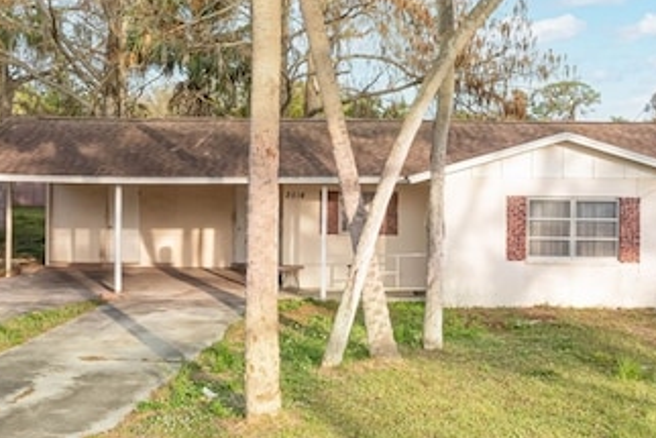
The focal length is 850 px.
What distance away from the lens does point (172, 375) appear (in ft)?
33.0

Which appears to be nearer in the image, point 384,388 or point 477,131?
point 384,388

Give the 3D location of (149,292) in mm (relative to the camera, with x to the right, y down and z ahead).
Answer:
(-3350, 1367, 16593)

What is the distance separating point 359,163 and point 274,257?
28.3 feet

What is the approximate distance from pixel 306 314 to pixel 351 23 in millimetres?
10451

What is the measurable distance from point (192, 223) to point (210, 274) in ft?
5.11

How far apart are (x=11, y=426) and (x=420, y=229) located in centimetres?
1026

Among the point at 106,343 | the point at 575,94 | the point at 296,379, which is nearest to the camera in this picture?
the point at 296,379

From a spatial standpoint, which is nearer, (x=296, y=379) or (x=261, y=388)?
(x=261, y=388)

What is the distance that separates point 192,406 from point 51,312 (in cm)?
622

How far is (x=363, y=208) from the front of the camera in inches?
413

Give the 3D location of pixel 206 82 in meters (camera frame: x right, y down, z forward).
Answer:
(-3.43, -3.89, 24.36)

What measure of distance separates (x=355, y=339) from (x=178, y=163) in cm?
606

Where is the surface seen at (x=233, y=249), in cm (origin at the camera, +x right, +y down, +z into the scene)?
(-218, 69, 2021)

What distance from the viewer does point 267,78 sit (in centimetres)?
775

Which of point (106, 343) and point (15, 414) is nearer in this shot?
point (15, 414)

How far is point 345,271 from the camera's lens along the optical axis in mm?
17518

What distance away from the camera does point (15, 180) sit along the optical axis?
16.0m

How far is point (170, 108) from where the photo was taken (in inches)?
1039

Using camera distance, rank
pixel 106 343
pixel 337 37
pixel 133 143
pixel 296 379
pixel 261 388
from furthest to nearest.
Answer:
pixel 337 37, pixel 133 143, pixel 106 343, pixel 296 379, pixel 261 388

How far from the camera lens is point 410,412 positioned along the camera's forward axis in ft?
27.6

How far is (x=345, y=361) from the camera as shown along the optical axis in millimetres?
10682

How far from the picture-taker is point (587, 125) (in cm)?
1858
